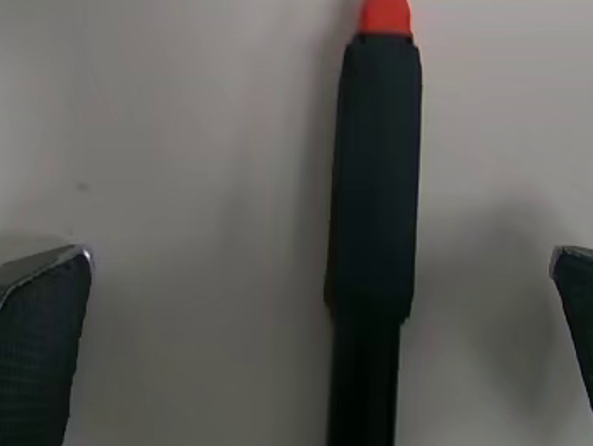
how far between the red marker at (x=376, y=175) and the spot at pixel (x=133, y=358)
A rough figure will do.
45 millimeters

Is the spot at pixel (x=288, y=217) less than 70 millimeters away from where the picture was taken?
No

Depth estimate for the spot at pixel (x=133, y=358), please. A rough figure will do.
98 millimeters

